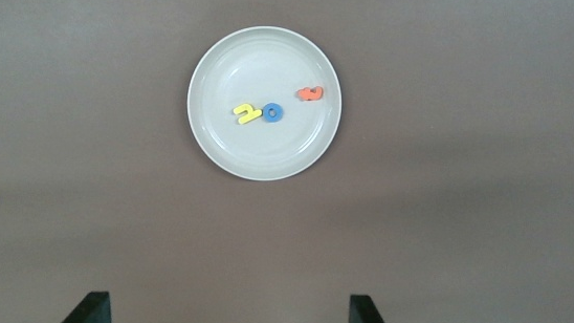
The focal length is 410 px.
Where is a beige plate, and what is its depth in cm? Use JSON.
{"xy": [259, 60], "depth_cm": 52.7}
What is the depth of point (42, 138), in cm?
55.9
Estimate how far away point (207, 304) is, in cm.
61.5
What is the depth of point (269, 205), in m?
0.578
